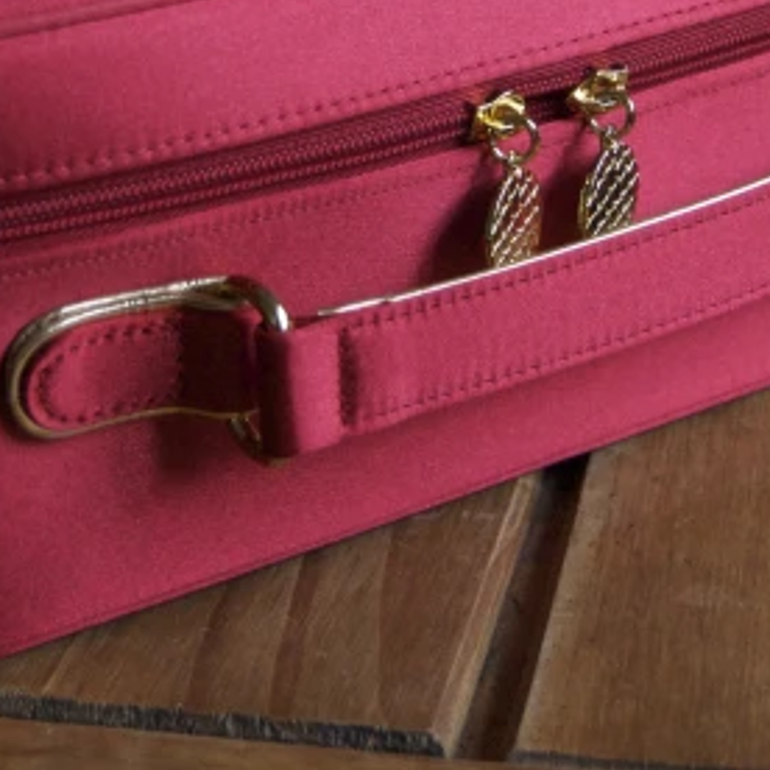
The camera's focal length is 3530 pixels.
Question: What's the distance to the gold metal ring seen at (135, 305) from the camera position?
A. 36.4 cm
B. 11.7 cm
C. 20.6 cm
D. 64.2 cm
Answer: D.

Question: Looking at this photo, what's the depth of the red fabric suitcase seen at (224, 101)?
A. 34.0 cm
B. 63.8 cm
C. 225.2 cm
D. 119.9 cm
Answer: B.

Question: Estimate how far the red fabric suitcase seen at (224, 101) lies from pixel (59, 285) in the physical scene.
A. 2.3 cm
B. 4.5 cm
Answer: B.

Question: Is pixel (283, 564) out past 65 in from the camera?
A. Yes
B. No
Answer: B.

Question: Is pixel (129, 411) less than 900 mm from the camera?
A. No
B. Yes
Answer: B.

